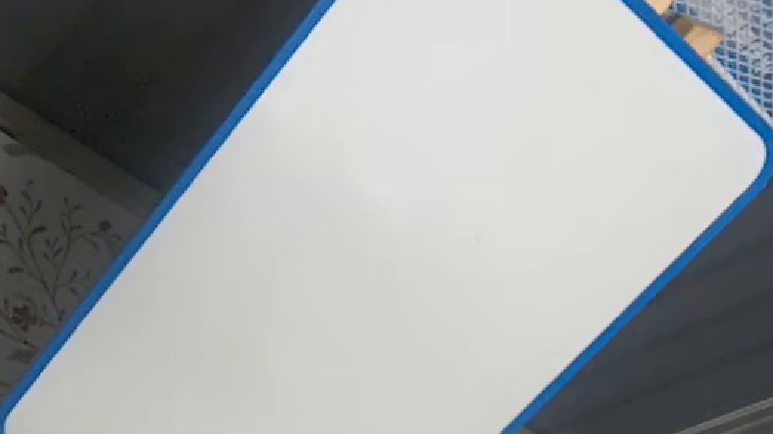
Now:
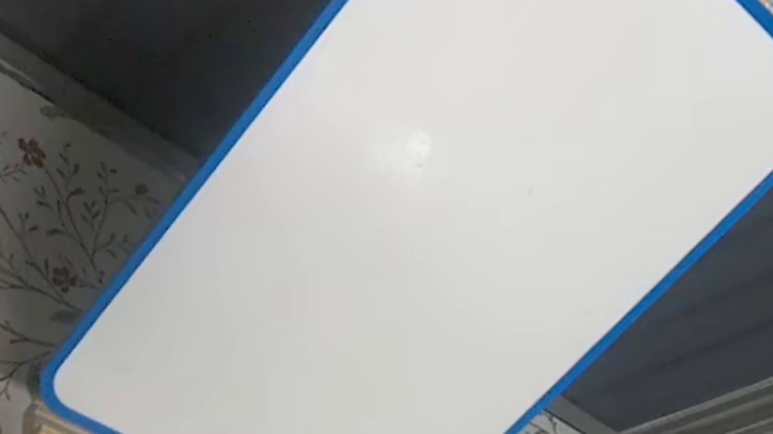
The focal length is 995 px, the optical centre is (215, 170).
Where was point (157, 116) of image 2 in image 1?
[121, 151]
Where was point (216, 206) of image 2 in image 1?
[166, 255]
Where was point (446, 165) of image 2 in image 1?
[394, 215]
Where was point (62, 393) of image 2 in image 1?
out of view
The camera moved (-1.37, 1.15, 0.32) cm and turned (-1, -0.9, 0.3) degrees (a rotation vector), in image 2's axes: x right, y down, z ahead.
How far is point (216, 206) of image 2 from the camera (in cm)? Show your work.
Match in image 1: (166, 255)
Lens distortion: small
Corrected for the turn = (166, 255) rotated by (1, 0.9, -0.3) degrees = (182, 238)
Parallax in x = 182 − 216 = -34 px
Pixels from centre = 182 − 215 = -33 px
Depth = (focal length × move right − pixels from centre × move ahead) / parallax = (995 × (-1.37) − (-33) × 0.32) / (-34) = (-1363.15 − (-10.56)) / (-34) = -1352.59 / (-34) = 39.8 cm
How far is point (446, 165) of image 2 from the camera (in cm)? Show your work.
Match in image 1: (394, 215)
Lens distortion: small
Corrected for the turn = (394, 215) rotated by (1, 0.9, -0.3) degrees = (410, 197)
Parallax in x = 410 − 446 = -36 px
Pixels from centre = 410 − 215 = 195 px
Depth = (focal length × move right − pixels from centre × move ahead) / parallax = (995 × (-1.37) − 195 × 0.32) / (-36) = (-1363.15 − 62.4) / (-36) = -1425.55 / (-36) = 39.6 cm
